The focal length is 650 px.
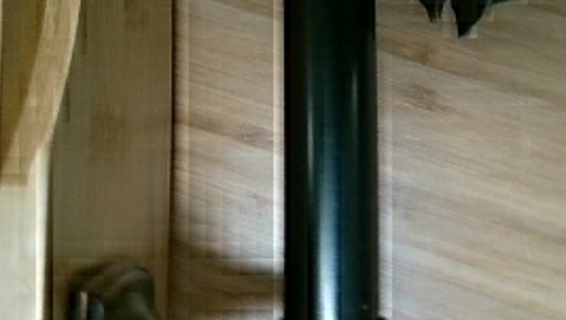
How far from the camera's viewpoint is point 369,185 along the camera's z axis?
14.3 centimetres

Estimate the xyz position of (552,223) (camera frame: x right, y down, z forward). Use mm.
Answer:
(88, 21, 211)

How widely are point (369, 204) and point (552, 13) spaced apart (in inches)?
4.68

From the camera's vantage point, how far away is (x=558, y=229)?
21.0cm

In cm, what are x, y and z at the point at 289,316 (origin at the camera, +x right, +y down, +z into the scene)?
(0.1, 3.4, 14.3)

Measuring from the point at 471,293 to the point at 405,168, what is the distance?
0.045 m

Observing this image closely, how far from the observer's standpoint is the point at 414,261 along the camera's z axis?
0.213m

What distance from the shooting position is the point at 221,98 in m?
0.219

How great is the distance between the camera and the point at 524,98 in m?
0.214

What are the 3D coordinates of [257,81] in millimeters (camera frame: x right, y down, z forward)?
(-9, -26, 219)

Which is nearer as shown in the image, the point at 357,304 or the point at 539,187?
the point at 357,304

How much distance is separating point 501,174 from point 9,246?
0.153 meters

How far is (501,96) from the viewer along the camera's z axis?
8.46 inches

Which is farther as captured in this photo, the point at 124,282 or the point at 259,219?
the point at 259,219

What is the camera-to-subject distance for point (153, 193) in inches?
7.56

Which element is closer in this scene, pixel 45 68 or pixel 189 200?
pixel 45 68

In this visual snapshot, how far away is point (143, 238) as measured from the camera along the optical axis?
0.181 m

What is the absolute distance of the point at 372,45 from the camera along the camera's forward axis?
0.146 metres

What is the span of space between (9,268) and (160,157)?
0.085 meters

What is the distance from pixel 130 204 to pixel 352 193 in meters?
0.061

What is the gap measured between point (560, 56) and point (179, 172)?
13.4 centimetres
